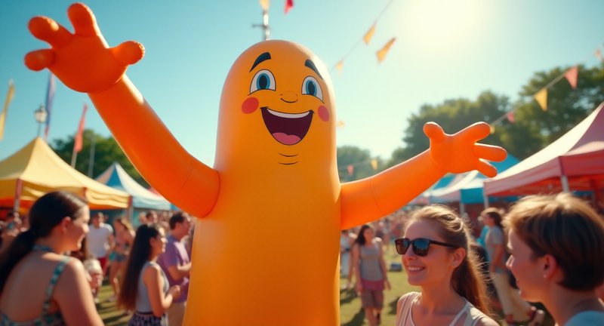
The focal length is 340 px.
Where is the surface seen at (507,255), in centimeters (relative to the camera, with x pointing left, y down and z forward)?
(-352, 158, 589)

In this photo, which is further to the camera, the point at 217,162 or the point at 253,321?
the point at 217,162

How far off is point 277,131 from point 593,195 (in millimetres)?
9475

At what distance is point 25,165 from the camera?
7516 millimetres

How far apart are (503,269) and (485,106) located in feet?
115

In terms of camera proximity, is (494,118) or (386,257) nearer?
(386,257)

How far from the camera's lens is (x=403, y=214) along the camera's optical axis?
22.2 meters

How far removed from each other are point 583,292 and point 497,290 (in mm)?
5130

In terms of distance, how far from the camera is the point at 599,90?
25.0 metres

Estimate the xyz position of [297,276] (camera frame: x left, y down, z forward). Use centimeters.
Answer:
(3, 74, 224)

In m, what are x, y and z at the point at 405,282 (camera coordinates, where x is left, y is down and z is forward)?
(-2.66, 3.09, 8.91)

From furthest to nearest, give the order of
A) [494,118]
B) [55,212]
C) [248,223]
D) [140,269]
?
[494,118] > [140,269] > [248,223] > [55,212]

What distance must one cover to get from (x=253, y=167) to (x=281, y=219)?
419 millimetres

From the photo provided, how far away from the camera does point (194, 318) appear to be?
2.28m

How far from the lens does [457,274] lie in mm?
1924

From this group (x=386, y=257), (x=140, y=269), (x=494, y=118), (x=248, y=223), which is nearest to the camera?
(x=248, y=223)

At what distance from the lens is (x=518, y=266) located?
135 cm

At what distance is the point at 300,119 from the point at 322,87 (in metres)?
0.38

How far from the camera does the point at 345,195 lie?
281cm

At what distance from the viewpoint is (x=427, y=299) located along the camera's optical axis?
186 centimetres

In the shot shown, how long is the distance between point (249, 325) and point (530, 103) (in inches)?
1329

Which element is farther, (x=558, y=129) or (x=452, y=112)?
(x=452, y=112)

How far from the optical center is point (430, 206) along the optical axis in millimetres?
2127
